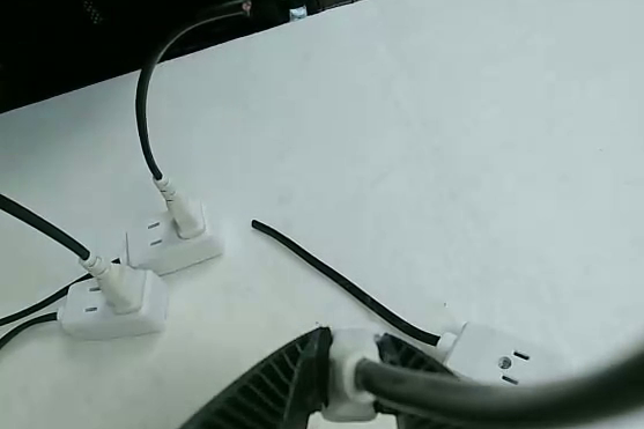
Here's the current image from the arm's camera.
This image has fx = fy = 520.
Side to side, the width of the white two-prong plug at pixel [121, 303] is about 5.3 cm.
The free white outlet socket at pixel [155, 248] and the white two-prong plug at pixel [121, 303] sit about 3.6 cm from each other.
